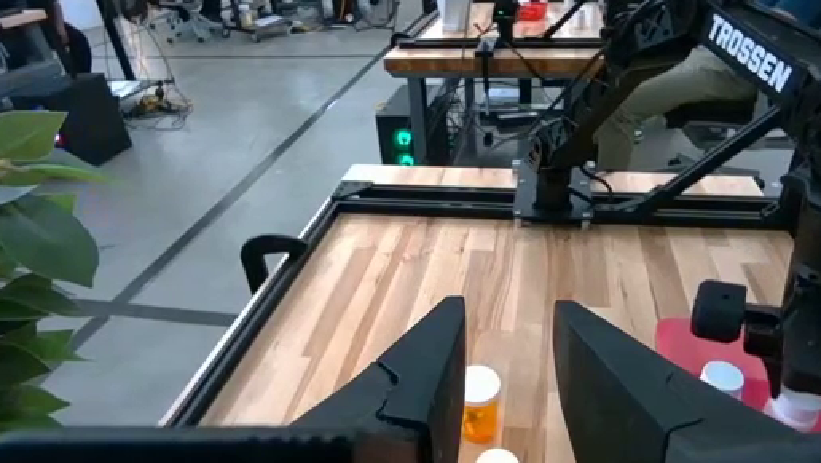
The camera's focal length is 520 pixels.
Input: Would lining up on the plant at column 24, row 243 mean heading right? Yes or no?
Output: No
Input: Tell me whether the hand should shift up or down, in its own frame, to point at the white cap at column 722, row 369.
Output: Down
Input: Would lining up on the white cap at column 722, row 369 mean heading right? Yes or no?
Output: Yes
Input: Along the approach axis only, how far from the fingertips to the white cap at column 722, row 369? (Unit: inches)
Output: Around 12.4 inches
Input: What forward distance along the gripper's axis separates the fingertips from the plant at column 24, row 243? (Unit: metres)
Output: Around 0.059 metres
